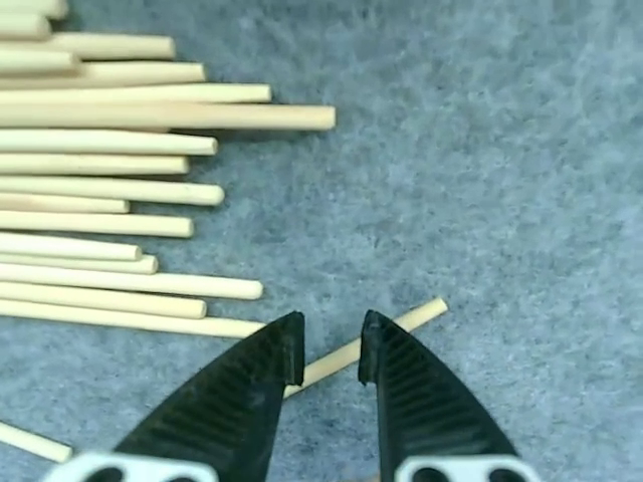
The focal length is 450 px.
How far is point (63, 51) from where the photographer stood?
4.25 inches

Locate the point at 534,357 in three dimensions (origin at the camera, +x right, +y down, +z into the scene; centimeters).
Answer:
(6.3, 3.7, 14.3)

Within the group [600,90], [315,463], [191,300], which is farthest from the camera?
[315,463]

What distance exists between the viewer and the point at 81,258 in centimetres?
13.1

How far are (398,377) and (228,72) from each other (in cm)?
8.4

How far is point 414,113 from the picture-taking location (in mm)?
116

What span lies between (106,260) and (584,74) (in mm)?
137

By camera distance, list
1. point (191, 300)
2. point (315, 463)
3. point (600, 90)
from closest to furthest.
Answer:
point (600, 90), point (191, 300), point (315, 463)

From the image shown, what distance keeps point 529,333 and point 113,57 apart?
13.9cm

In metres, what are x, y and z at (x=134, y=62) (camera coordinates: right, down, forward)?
(-0.049, -0.044, 0.111)

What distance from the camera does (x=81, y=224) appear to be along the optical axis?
0.126 metres

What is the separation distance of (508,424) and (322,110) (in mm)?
120

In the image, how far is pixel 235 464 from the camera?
0.078 meters

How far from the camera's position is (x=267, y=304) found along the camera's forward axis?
0.139 m

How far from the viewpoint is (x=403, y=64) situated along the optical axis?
11.2 centimetres

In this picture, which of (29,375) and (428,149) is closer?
(428,149)

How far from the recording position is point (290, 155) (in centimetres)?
12.1

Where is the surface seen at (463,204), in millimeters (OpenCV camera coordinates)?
(36, -10, 125)

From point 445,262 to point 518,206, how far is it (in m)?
0.025

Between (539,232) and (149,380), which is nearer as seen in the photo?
(539,232)

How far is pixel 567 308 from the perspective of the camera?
0.136 meters

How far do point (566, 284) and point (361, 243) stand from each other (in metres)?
0.061
